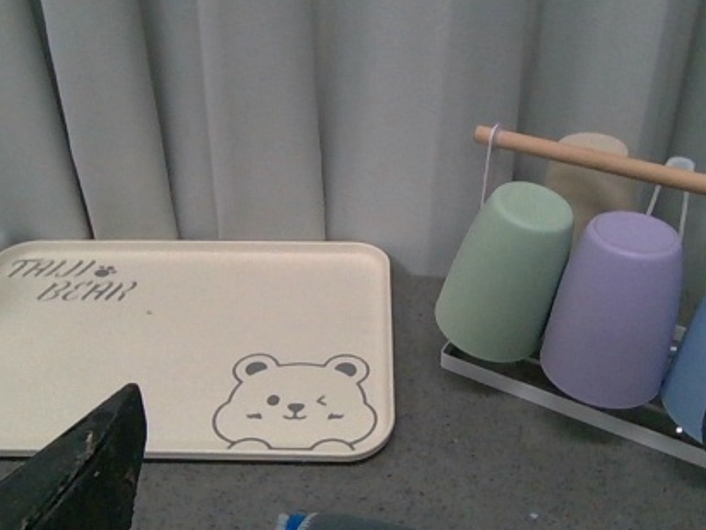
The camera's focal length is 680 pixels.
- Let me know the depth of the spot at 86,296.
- 0.610 metres
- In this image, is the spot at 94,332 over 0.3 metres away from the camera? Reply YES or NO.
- YES
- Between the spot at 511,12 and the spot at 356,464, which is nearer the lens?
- the spot at 356,464
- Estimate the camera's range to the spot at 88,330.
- 0.571 metres
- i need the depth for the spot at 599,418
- 0.472 metres
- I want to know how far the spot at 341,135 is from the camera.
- 0.607 metres
